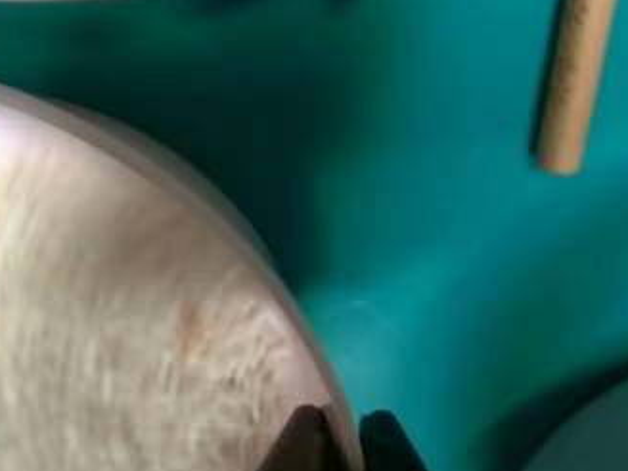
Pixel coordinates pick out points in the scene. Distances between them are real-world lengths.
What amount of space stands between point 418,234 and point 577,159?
1.25 inches

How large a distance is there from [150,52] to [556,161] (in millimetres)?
73

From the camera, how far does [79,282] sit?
11.6 cm

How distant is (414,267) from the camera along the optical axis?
121 millimetres

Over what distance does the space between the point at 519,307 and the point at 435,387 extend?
2.5 centimetres

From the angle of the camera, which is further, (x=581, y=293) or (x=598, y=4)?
(x=581, y=293)

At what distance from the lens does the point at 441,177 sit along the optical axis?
11.4 cm

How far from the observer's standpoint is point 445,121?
11.1cm

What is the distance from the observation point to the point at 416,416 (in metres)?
0.133

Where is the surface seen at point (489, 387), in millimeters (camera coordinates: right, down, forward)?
(37, 32, 131)

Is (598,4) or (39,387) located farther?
(39,387)

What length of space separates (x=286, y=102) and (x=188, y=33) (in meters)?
0.020

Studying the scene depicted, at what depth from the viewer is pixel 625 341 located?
12.8 cm

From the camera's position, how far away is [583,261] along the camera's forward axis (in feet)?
0.398

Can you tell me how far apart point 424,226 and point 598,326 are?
44 millimetres

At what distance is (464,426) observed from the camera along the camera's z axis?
5.29 inches

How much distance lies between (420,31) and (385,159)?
2.3 centimetres

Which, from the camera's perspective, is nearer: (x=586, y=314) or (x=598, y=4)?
(x=598, y=4)

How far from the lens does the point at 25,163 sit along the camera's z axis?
0.109 metres

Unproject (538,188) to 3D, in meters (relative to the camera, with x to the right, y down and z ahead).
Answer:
(0.043, -0.009, 0.116)

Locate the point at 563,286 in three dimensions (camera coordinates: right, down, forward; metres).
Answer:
(0.050, 0.010, 0.123)
